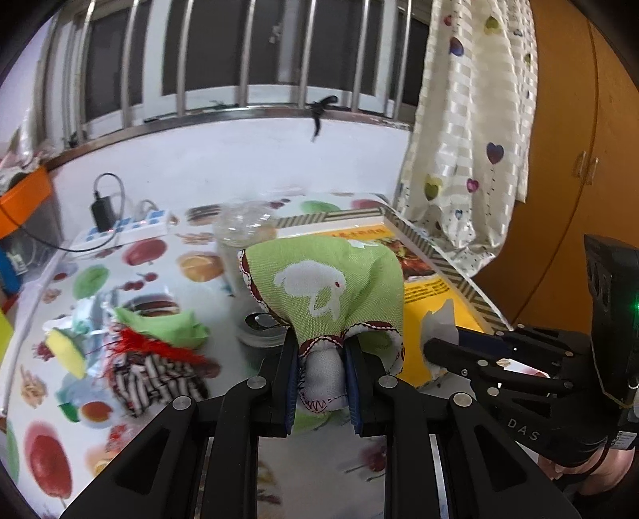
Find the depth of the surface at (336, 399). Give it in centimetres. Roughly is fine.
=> approximately 10 centimetres
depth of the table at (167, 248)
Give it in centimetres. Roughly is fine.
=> approximately 38 centimetres
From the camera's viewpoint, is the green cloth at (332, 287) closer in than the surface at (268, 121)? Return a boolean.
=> true
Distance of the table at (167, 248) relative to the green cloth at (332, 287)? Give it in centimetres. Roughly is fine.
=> approximately 38 centimetres
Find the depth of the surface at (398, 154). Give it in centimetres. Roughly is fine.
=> approximately 64 centimetres
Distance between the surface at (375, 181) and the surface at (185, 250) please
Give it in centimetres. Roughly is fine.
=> approximately 54 centimetres
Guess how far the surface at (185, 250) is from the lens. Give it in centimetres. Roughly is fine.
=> approximately 38 centimetres
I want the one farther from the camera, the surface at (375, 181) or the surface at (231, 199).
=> the surface at (375, 181)
